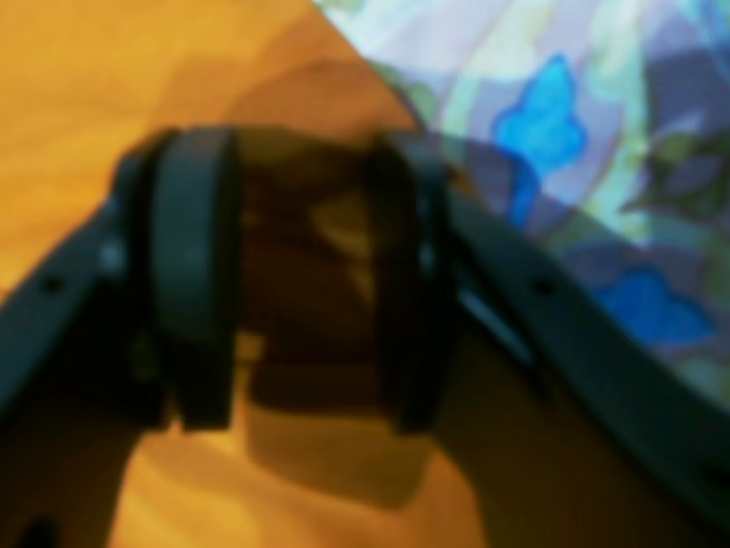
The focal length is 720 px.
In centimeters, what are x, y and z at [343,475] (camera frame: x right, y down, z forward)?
(-0.4, 3.6, 13.4)

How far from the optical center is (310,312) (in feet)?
0.420

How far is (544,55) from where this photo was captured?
11.2 cm

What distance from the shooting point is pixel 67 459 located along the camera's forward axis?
7.8 centimetres

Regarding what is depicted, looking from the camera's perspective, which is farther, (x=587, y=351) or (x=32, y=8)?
(x=32, y=8)

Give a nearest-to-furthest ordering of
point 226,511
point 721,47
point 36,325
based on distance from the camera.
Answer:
point 36,325 → point 721,47 → point 226,511

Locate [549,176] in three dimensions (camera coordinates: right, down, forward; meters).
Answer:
(0.029, -0.016, 0.116)

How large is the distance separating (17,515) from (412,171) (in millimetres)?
59

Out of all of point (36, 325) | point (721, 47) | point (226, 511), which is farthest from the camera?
point (226, 511)

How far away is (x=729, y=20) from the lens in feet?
0.346

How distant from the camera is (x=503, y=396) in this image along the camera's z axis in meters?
0.084

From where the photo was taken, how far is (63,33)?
12.8 cm

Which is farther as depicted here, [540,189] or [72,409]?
[540,189]

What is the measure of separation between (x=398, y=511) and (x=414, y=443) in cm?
1.3

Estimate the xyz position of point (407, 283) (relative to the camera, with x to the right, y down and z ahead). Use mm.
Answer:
(5, 1, 95)

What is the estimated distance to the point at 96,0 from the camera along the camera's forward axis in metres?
0.125

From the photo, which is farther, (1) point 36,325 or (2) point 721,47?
(2) point 721,47

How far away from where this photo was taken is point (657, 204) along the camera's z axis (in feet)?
0.372

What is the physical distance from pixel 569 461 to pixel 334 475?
0.229ft

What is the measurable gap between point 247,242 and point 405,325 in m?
0.040

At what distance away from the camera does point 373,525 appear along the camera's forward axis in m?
0.134
